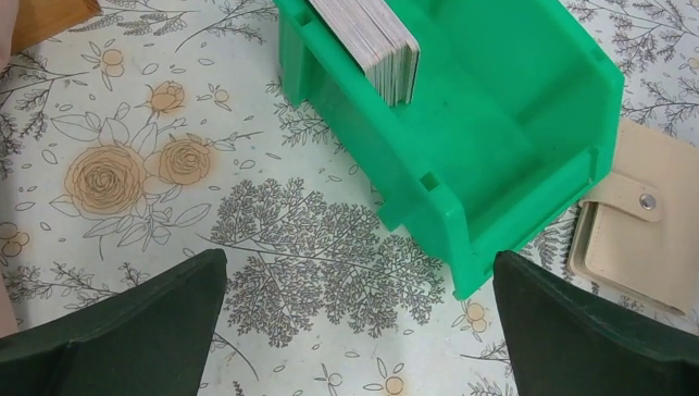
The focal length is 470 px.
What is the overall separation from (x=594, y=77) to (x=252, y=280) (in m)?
0.202

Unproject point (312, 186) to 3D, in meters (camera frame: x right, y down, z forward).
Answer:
(-0.021, -0.006, 0.267)

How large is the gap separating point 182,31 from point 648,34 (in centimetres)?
32.4

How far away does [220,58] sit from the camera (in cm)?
27.8

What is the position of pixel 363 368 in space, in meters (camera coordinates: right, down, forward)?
(0.008, 0.090, 0.246)

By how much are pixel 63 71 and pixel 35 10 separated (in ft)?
0.105

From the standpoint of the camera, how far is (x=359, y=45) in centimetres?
19.8

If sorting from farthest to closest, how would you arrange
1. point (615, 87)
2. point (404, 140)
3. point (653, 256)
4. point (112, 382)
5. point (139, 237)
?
point (653, 256), point (139, 237), point (615, 87), point (404, 140), point (112, 382)

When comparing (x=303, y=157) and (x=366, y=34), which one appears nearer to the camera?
(x=366, y=34)

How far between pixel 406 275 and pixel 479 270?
4.6 centimetres

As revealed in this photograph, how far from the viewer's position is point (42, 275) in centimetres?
23.5

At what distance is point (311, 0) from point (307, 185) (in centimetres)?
10.2

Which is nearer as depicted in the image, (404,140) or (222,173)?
(404,140)

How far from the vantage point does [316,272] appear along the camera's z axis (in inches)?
10.04

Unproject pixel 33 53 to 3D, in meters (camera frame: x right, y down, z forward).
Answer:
(-0.174, -0.079, 0.262)

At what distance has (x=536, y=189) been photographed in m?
0.239

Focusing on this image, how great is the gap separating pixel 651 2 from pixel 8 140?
17.03 inches

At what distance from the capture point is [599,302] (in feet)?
0.326

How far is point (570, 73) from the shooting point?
236 mm

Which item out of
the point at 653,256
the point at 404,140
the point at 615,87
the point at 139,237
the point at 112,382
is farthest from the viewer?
the point at 653,256

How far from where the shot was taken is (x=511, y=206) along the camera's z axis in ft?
0.777

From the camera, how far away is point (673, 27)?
0.338m
